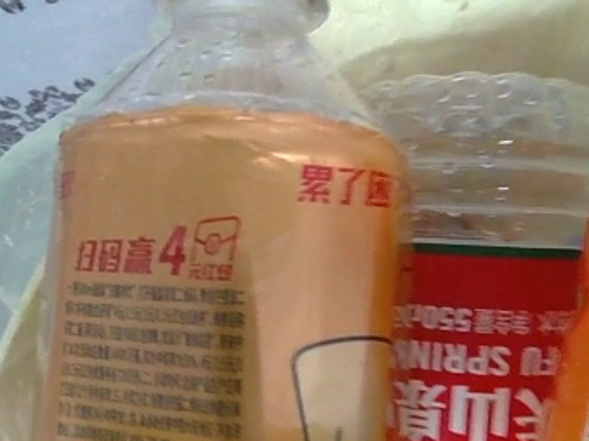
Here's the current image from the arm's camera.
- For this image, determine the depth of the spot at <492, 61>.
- 17.8 centimetres
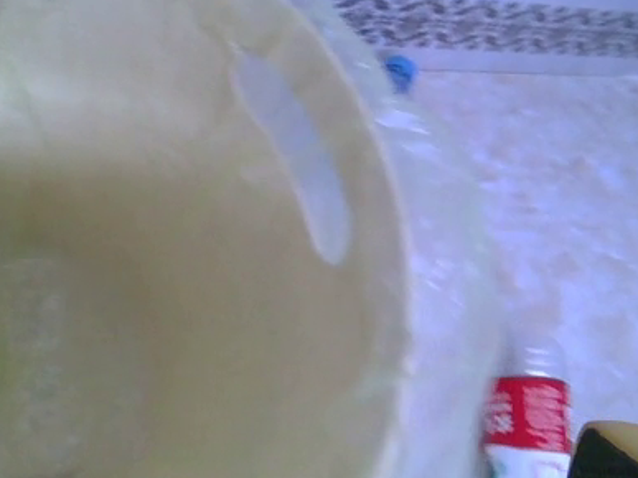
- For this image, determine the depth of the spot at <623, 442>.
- 8.9 centimetres
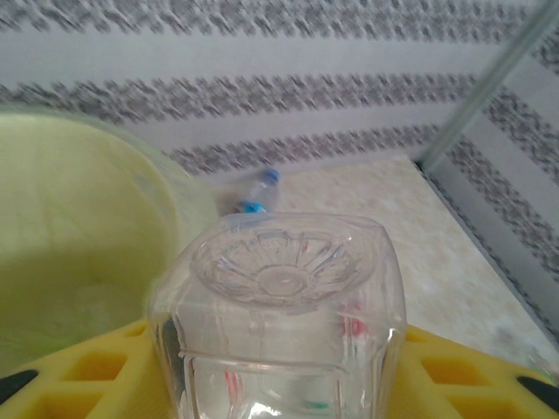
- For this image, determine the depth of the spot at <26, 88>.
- 40.7 centimetres
